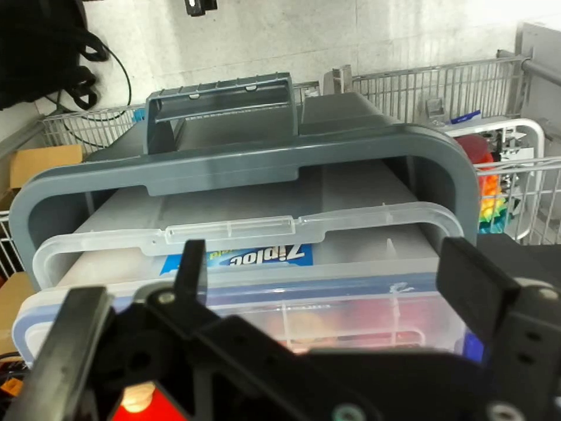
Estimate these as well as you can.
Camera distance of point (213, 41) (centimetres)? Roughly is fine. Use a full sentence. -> In this image, the depth of point (213, 41) is roughly 117cm.
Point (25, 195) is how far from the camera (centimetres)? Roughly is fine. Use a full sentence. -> The depth of point (25, 195) is 36cm.
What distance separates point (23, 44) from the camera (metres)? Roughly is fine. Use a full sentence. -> The camera sees point (23, 44) at a depth of 0.96m.
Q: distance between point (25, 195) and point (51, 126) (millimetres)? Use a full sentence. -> Measured point to point, point (25, 195) and point (51, 126) are 1062mm apart.
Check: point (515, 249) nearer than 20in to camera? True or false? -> false
